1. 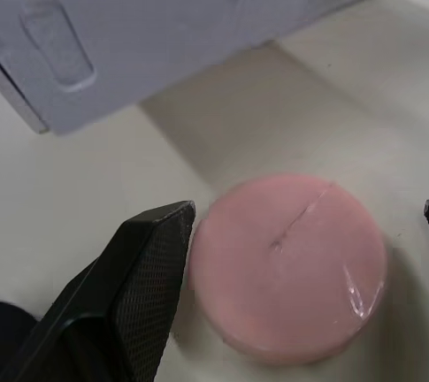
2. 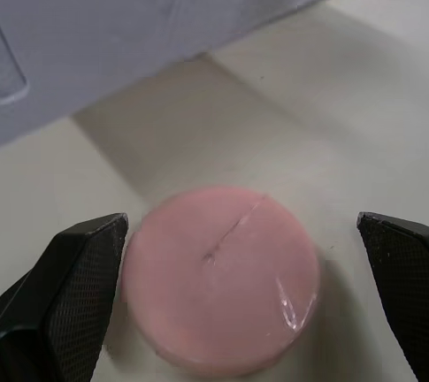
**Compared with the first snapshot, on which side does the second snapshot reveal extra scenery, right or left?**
right

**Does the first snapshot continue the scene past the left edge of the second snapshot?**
yes

